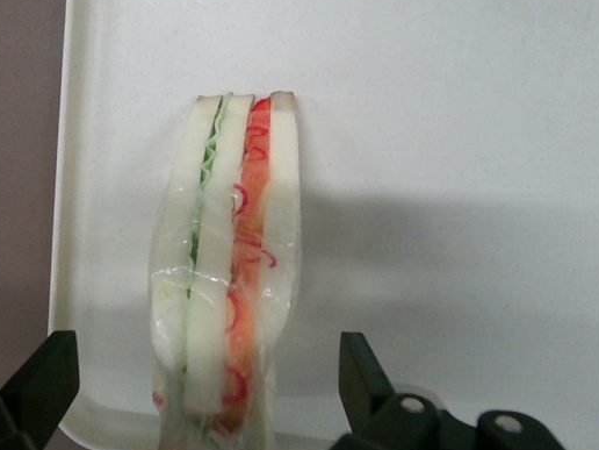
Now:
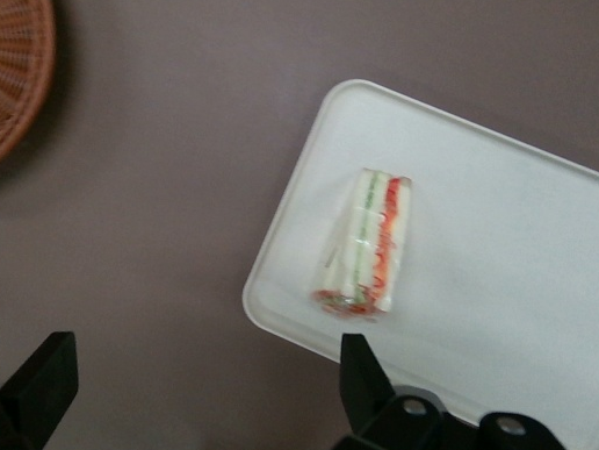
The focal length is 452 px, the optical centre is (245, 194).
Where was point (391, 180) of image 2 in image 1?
[254, 107]
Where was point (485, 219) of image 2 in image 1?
[464, 131]
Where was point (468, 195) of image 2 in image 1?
[418, 94]
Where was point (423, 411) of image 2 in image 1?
on the gripper
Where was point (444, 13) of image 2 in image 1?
out of view
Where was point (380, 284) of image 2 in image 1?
[243, 384]
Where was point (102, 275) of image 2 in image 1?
out of view
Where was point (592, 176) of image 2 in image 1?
out of view
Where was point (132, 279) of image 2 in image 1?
out of view
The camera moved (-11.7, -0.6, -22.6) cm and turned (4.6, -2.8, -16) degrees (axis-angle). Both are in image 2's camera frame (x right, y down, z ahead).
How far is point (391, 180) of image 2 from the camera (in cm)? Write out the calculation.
In image 1: (254, 107)
Lens distortion: small
Without the rotation = (254, 107) rotated by (-4.6, 2.8, 16) degrees = (294, 152)
Disparity in x = 294 - 391 = -97 px
Pixels from centre = 294 - 245 = 49 px
Depth = (focal length * move right - pixels from centre * move ahead) / disparity = (452 * (-11.7) - 49 * (-22.6)) / (-97) = (-5288.4 - (-1107.4)) / (-97) = -4181 / (-97) = 43.1 cm
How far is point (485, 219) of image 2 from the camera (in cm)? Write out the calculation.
In image 1: (464, 131)
Lens distortion: small
Without the rotation = (464, 131) rotated by (-4.6, 2.8, 16) degrees = (495, 233)
Disparity in y = 233 - 219 = 14 px
Pixels from centre = 233 - 194 = 39 px
Depth = (focal length * move down - pixels from centre * move ahead) / disparity = (452 * (-0.6) - 39 * (-22.6)) / 14 = (-271.2 - (-881.4)) / 14 = 610.2 / 14 = 43.6 cm
